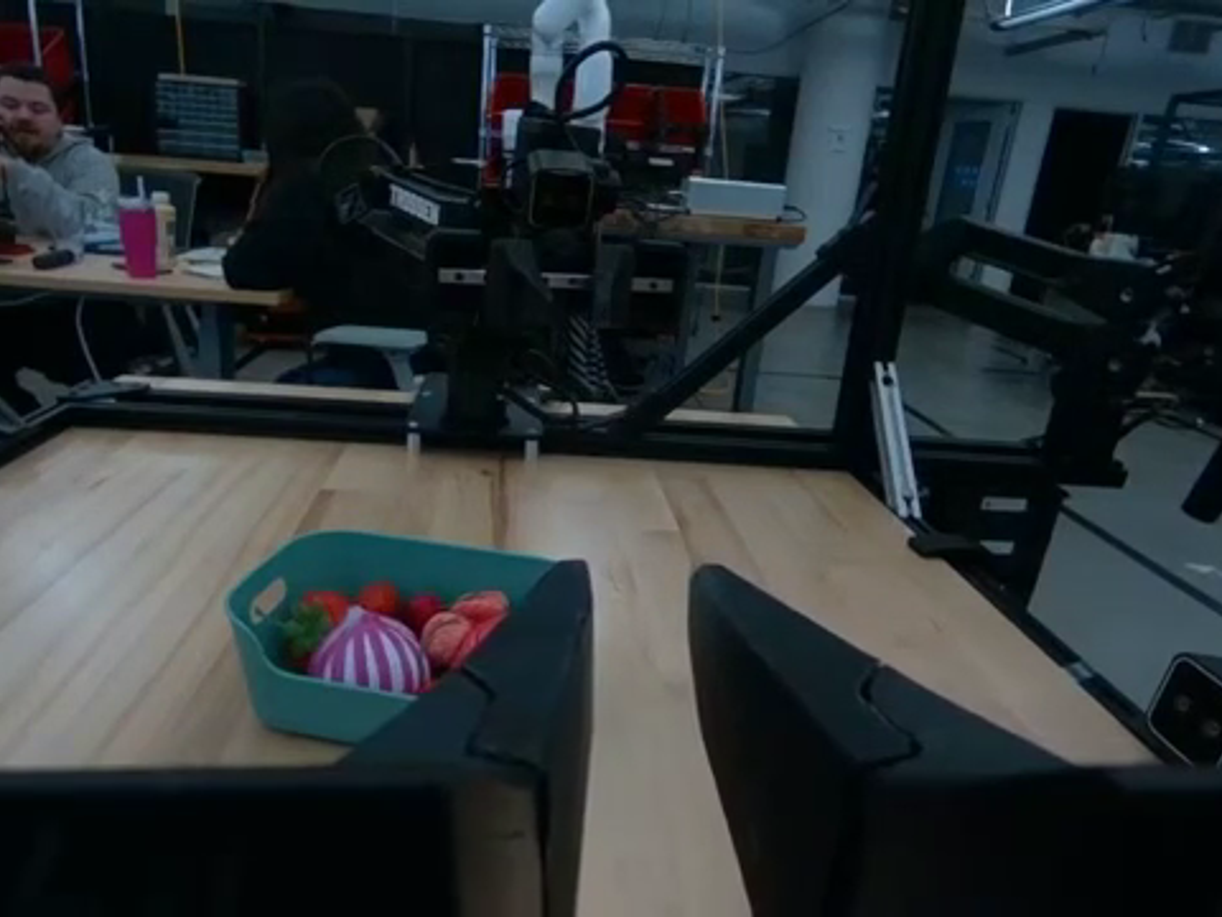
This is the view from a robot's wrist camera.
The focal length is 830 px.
If the camera wanted to lean toward the purple striped ball, which way would it lean, left or right?
left
Someone sees this photo reflected in a mirror. Which half, right or left, should they look at to find the purple striped ball?
right
